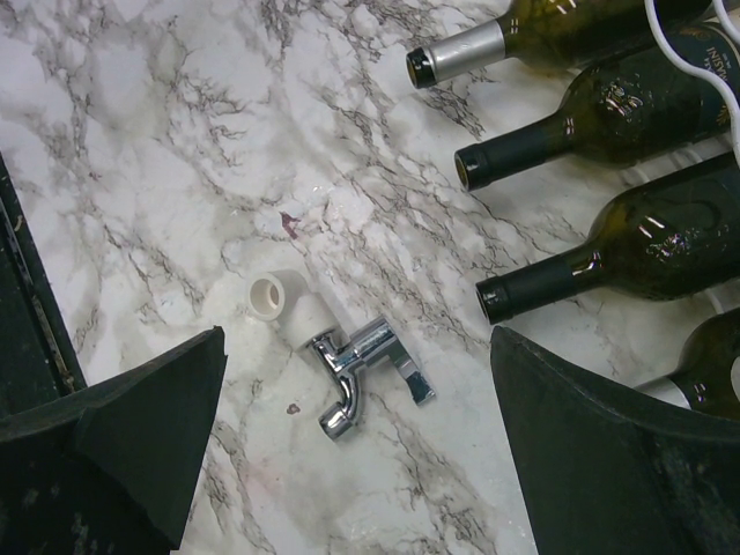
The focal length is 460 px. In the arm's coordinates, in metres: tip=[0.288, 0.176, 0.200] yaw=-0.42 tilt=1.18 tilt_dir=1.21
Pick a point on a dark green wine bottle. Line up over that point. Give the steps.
Dark green wine bottle: at (700, 386)
Going straight down, the gripper lands at: (402, 386)
Error right in the picture ~ 0.167 m
Error up in the picture ~ -0.010 m
Picture right, in the arm's axes = (cos(yaw), sin(yaw)) = (cos(-0.42), sin(-0.42)) = (0.913, -0.408)
Picture up, in the arm's axes = (-sin(yaw), cos(yaw)) = (0.408, 0.913)
Move = error right * picture right + error up * picture up = 0.167 * (0.913, -0.408) + (-0.010) * (0.408, 0.913) = (0.148, -0.077) m
Target = tip + move = (0.288, 0.176) + (0.148, -0.077) = (0.436, 0.099) m
Distance to move = sqrt(0.148**2 + (-0.077)**2) = 0.167 m
Already lined up (within 0.02 m)? 0.167 >= 0.02, so no
